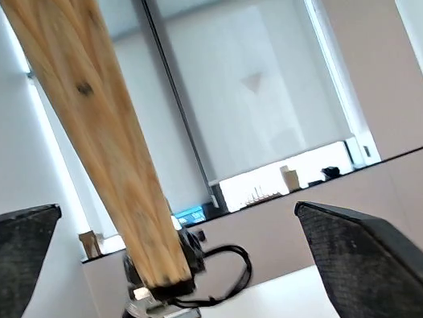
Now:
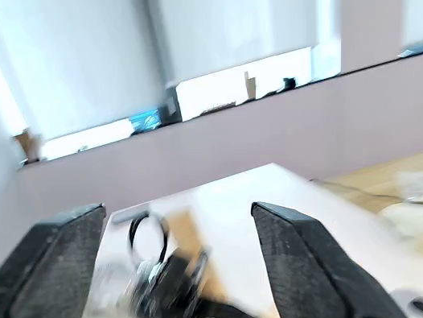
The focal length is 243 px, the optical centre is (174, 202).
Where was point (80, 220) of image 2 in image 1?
on the gripper
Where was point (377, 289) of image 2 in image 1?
on the gripper
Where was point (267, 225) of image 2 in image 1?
on the gripper
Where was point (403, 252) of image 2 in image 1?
out of view
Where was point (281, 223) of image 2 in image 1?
on the gripper
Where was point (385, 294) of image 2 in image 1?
on the gripper
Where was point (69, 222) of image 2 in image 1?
on the gripper
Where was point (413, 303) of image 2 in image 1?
out of view
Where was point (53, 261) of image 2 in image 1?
on the gripper
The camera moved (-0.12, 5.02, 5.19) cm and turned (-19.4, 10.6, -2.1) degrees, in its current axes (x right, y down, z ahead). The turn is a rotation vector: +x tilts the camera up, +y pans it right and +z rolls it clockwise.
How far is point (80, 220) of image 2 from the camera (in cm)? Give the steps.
In image 1: it moves with the camera, so can't triangulate
Depth ≈ 7.9 cm
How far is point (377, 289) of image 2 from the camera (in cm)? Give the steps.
In image 1: it moves with the camera, so can't triangulate
Depth ≈ 5.4 cm
